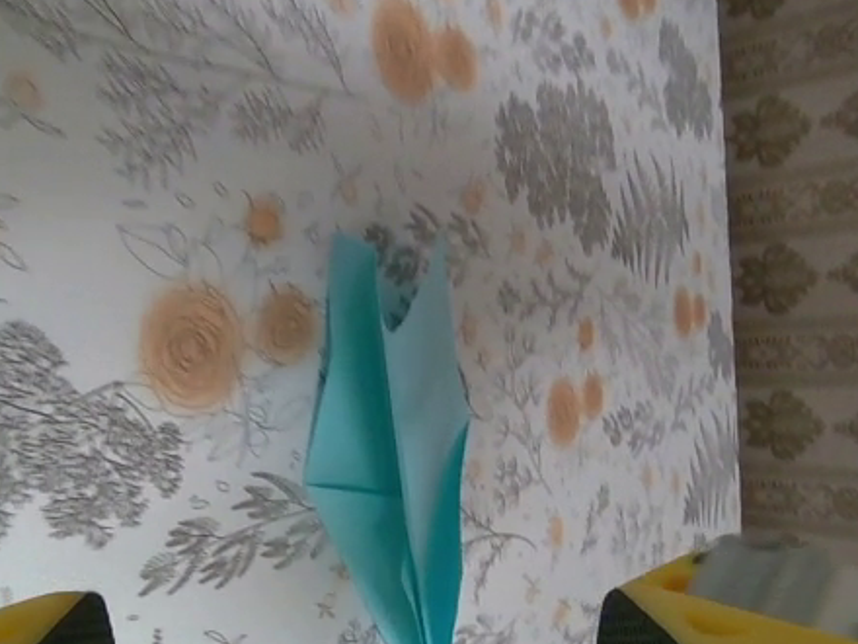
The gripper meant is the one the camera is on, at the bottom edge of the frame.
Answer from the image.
Operator: Does the plane at <392, 483> lie on the left-hand or right-hand side of the gripper?
Robot: To grasp the plane at <392, 483>, the jaws have to slide right.
Operator: Quick check: fingertips to the plane at <392, 483>, along the approach axis, how far? Round it.
Robot: Along the gripper's pointing direction, the plane at <392, 483> lies ahead of the fingertips by 18 centimetres.
